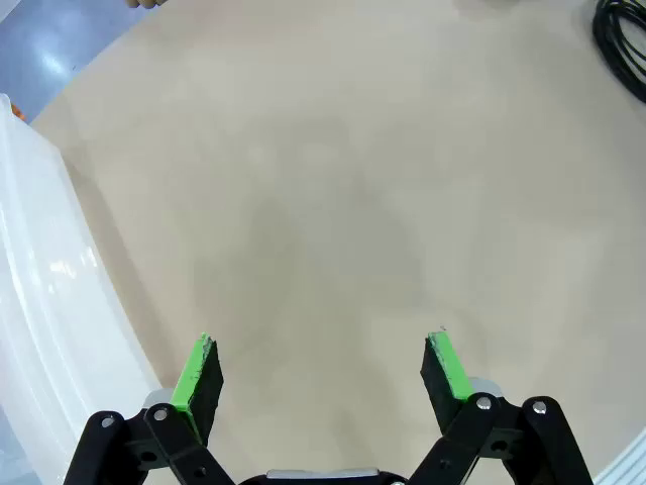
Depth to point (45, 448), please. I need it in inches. Roughly 9.5 in
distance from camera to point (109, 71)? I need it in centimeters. Roughly 29.1 cm
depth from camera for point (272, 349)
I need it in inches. Roughly 9.6 in
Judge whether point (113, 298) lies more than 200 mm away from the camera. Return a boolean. True
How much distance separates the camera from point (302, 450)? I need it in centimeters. Roughly 23.4 cm
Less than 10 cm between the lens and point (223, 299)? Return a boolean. False
